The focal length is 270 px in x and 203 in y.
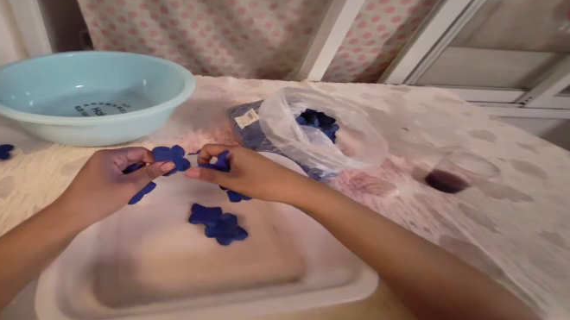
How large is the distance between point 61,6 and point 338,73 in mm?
929

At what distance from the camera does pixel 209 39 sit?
0.736m

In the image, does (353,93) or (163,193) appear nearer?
(163,193)

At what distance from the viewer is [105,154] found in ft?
0.683

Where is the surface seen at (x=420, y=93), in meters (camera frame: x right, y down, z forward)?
(0.360, -0.259, 0.910)

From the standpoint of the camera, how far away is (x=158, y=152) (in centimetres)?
24.6

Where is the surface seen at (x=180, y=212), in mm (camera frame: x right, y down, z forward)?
(-131, 91, 345)

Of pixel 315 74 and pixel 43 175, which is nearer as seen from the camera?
pixel 43 175

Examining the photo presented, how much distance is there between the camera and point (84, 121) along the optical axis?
1.083ft

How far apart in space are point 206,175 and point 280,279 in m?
0.166

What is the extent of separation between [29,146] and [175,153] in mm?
299

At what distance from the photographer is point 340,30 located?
0.725m

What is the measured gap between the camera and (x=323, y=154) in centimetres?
43.8

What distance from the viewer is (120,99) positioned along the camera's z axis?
0.498 meters

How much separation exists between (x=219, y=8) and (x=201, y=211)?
2.334 ft

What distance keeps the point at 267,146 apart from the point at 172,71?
0.267 metres

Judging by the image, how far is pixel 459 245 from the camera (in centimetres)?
46.5

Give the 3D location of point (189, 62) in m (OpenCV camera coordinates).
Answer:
(-0.279, -0.401, 0.759)

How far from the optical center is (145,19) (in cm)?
60.3

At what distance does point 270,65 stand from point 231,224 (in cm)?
74.8
